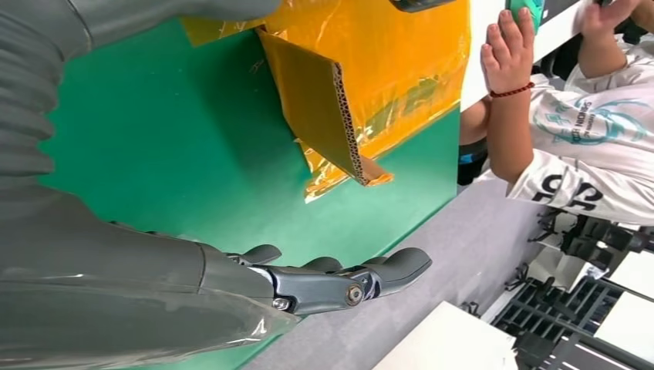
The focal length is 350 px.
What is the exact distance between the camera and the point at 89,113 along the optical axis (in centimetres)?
23.1

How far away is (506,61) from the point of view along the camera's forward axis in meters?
0.477

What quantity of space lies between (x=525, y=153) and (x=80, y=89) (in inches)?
23.48

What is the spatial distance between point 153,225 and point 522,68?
0.505 meters

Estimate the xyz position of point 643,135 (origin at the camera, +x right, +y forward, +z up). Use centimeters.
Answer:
(50.1, 54.1, 7.7)

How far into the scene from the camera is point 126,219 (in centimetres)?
27.6

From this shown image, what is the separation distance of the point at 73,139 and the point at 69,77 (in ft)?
0.137

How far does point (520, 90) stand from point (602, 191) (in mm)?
223

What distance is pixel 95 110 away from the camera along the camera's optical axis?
0.233 metres

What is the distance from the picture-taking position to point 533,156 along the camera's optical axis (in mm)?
574

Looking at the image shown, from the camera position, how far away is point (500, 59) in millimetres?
479

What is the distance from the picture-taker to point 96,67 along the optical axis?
22.2 centimetres

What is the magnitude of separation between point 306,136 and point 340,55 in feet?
0.293

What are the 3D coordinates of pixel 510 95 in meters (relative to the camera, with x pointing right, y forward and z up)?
(0.274, 0.512, 0.132)

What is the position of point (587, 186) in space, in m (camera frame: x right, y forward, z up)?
(0.422, 0.555, -0.003)

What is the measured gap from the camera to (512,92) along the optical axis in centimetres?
50.9

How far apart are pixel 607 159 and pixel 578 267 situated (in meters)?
2.144

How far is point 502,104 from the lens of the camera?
0.525 m
